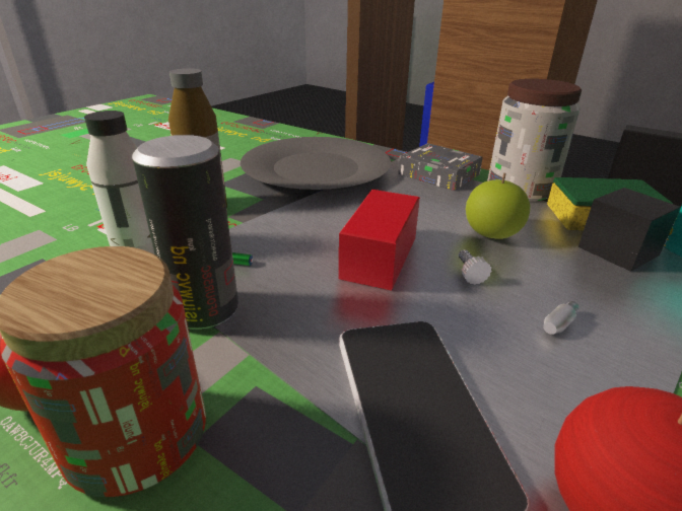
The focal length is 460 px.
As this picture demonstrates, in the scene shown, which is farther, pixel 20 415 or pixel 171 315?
pixel 20 415

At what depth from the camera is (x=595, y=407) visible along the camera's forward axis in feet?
0.695

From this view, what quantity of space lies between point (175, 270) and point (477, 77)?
1291 millimetres

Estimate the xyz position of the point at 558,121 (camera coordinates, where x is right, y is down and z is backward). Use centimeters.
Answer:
(23.4, -14.5, -49.5)

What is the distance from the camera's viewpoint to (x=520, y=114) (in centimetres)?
50.5

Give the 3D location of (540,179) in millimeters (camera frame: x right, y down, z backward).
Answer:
(230, -87, -530)

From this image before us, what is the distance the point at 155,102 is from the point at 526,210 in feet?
2.572

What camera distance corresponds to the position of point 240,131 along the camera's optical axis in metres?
0.777

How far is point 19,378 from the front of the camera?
0.193 meters

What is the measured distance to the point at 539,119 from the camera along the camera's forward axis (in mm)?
496

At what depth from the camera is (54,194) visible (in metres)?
0.552

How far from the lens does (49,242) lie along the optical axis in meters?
0.454

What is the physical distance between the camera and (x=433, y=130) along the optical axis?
151.6 cm

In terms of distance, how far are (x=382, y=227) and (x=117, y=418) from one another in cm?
24.5

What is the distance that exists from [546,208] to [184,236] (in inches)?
16.36

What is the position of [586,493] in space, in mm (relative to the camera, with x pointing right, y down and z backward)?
(104, 101, -196)

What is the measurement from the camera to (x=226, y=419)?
279mm

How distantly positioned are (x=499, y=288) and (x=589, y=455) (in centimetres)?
20.9

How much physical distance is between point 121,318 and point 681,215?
1.598ft
